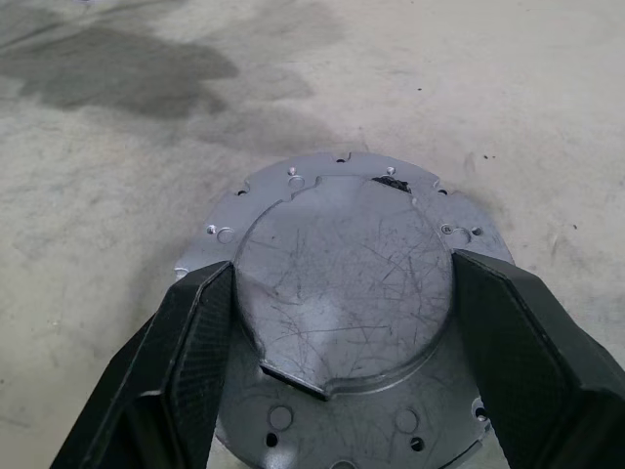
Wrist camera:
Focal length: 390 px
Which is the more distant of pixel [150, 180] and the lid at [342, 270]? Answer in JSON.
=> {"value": "pixel [150, 180]"}
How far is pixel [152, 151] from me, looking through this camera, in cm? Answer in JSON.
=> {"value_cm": 15.8}
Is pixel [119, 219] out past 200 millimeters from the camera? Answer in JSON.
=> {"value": false}
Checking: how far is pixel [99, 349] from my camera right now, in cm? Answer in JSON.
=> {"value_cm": 11.1}
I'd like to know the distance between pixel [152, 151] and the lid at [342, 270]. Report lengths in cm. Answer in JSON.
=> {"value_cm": 10.2}
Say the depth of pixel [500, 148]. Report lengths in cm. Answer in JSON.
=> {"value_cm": 15.7}
